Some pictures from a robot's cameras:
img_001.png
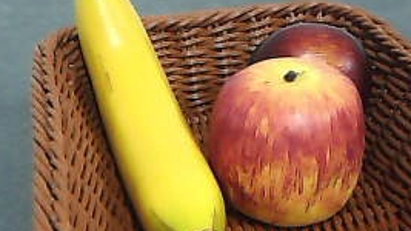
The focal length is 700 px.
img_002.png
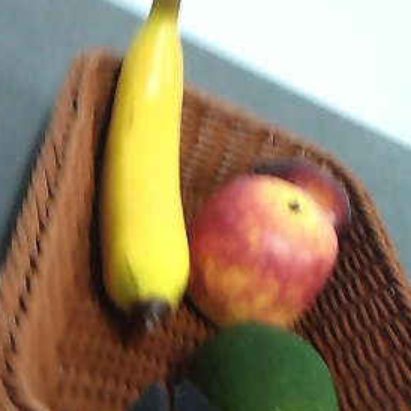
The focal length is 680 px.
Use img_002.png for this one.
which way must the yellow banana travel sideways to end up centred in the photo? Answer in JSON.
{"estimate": "right"}
